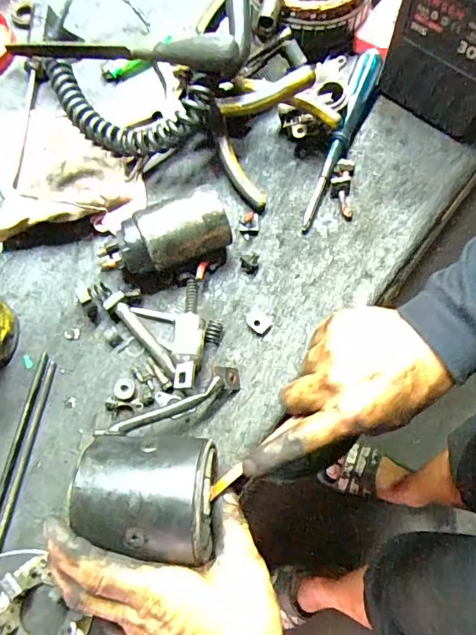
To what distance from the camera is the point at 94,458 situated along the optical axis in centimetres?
30.2

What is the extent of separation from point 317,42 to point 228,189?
0.182m

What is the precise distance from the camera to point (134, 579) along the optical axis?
278 millimetres

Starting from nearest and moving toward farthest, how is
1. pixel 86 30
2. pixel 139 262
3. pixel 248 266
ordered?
pixel 139 262
pixel 248 266
pixel 86 30

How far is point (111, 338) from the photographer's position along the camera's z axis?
38.8cm

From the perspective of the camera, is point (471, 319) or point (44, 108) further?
point (44, 108)

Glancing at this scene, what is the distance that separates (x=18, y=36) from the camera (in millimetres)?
464

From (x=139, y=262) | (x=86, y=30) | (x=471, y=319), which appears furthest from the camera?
(x=86, y=30)

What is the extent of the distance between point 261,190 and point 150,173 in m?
0.107

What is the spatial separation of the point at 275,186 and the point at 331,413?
233mm

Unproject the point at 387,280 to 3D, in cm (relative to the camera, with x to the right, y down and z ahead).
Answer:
(13.6, -3.4, 41.3)

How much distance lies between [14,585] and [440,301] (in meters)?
0.358

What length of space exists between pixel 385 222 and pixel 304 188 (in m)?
0.084

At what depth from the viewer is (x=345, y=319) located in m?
0.338

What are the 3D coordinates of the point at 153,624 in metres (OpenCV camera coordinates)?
(-0.050, 0.182, 0.276)

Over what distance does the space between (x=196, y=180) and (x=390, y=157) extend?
19.5 cm

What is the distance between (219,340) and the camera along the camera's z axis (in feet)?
1.316

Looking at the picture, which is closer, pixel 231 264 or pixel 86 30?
pixel 231 264

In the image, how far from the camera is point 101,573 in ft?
0.895

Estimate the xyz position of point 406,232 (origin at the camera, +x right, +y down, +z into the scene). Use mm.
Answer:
(159, -80, 424)

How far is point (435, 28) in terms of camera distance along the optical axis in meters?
0.378

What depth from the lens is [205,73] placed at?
0.375 metres

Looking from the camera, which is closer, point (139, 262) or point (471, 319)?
point (471, 319)
